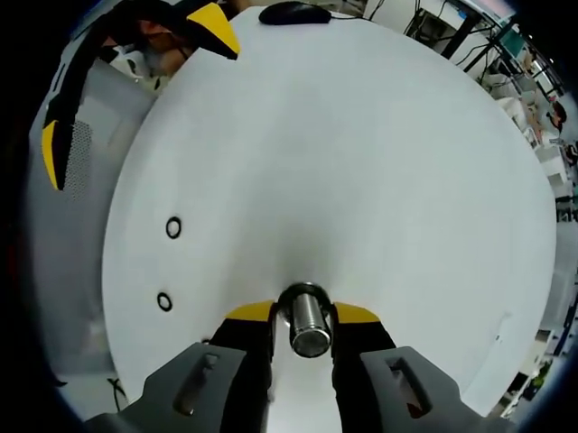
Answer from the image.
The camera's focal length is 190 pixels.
Question: How far off is the spot at pixel 141,266 from the spot at pixel 350,145? Use m.
Answer: Roughly 0.221 meters.

Question: camera to the spot at pixel 210,159 distance pls
Use m.
Answer: Roughly 0.145 meters.

Question: Depth estimate for the spot at pixel 167,168, please. Use m.
Answer: 0.144 meters from the camera.

Question: How far is the spot at pixel 233,233 away from the spot at pixel 289,218? Use m.
Answer: Roughly 0.044 meters.

